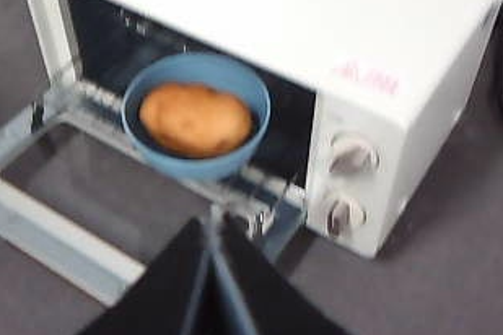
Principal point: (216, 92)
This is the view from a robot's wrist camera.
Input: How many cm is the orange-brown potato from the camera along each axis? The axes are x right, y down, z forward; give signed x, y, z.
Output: -1.8, 2.2, 58.6
